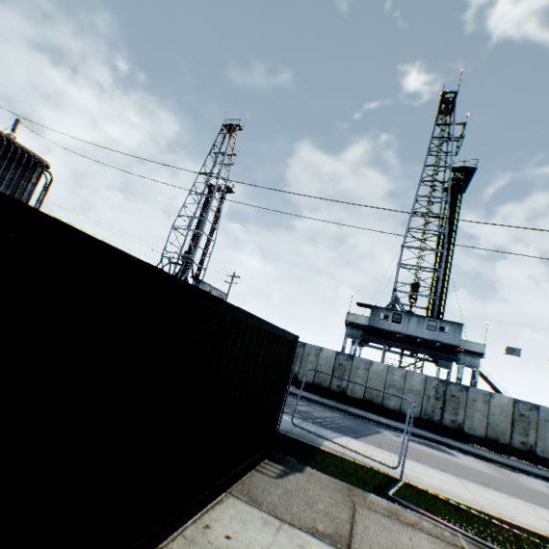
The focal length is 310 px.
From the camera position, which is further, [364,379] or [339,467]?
[364,379]

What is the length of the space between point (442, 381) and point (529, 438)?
17.1 ft

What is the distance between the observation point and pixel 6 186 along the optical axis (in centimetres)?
958

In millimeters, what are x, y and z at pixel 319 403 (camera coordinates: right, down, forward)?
(2861, 8269, 19708)

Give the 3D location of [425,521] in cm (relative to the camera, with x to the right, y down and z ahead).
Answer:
(311, 512, 639)

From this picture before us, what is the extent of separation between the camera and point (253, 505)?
16.8 feet

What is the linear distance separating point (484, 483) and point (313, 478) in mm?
9132

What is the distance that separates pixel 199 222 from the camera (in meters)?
51.0

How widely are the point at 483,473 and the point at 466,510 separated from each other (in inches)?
274

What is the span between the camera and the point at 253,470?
6.48 m

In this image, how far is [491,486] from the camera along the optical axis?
1146cm

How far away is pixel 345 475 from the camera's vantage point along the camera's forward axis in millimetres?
7704

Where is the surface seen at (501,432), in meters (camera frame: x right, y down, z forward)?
(13.86, 9.73, 19.03)

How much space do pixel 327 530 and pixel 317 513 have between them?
17.6 inches

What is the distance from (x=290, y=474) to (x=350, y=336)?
22.2m

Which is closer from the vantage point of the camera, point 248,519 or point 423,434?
point 248,519

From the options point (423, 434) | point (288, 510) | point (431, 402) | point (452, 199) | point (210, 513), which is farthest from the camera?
point (452, 199)

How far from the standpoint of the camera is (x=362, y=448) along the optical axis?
10.9 metres

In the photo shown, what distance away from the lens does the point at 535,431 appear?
18.6 meters

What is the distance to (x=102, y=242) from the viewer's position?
228 cm

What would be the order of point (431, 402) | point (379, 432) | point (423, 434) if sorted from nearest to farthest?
point (379, 432) < point (423, 434) < point (431, 402)

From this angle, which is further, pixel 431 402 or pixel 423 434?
pixel 431 402

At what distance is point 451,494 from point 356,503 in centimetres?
418
